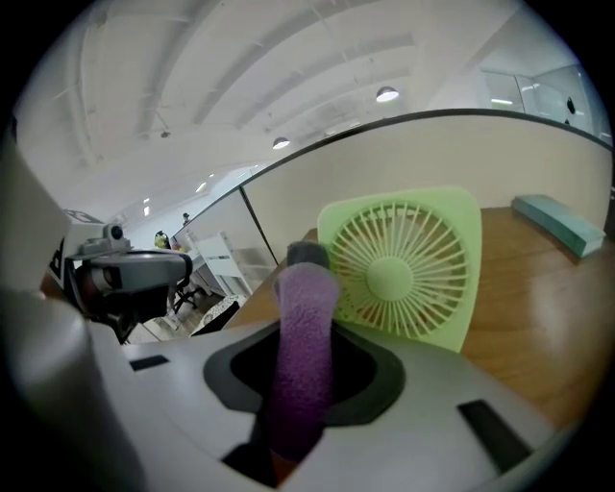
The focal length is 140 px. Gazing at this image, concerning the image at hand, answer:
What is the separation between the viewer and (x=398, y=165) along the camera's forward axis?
0.324 meters

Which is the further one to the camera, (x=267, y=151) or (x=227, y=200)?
(x=267, y=151)

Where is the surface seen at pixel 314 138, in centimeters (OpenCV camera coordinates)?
(18.3, -388.7, 450.3)

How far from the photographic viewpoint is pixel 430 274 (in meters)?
0.083

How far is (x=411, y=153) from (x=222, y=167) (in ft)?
15.120

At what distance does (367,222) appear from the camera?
109 mm

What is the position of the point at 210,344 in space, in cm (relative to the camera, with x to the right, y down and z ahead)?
(-5.0, 5.0, 5.7)

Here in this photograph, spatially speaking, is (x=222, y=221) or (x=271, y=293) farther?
(x=222, y=221)

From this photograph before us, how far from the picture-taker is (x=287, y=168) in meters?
0.462

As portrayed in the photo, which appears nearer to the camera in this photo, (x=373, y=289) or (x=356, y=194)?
(x=373, y=289)

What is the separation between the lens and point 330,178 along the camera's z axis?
0.423 metres

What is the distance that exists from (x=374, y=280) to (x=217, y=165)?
15.450 feet

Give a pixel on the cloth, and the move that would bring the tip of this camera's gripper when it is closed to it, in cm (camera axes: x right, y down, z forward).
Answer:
(305, 326), offset (0.4, -0.6, -2.7)

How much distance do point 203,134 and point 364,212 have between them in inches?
183.78

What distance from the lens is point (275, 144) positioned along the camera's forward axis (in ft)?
11.006

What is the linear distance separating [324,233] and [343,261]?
0.104 ft

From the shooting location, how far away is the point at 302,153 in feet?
1.372

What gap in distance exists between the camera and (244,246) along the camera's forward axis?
829 mm
